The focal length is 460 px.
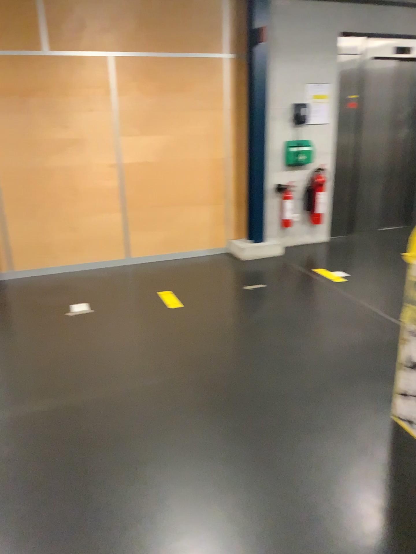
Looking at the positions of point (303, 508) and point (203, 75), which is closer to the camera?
point (303, 508)

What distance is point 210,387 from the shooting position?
2635 millimetres

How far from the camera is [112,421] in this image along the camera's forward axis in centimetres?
234

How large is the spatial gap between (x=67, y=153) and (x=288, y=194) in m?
2.29

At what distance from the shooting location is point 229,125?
4773 millimetres

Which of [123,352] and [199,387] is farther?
[123,352]

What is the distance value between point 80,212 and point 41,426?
108 inches

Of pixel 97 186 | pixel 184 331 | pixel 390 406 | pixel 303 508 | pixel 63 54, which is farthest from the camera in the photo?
pixel 97 186

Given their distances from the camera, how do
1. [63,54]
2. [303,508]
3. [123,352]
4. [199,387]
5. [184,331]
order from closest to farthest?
[303,508] → [199,387] → [123,352] → [184,331] → [63,54]

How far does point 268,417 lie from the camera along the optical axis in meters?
2.34

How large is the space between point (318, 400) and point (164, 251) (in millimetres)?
2877

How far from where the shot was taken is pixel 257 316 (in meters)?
3.57

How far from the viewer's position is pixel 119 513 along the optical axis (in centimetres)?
179

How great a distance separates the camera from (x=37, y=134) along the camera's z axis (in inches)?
170

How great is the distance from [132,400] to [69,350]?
79cm

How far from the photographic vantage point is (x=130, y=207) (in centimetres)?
478

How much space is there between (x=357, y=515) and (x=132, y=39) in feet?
14.1

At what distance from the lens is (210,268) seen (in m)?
4.71

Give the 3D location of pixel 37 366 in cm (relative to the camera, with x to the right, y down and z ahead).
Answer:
(-107, 60, 290)

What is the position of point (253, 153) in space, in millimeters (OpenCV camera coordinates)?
(490, -1240, 4867)

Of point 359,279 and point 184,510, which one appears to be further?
point 359,279

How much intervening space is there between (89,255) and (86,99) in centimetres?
153

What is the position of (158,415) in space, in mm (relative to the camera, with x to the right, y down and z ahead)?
(-254, 751, 2391)
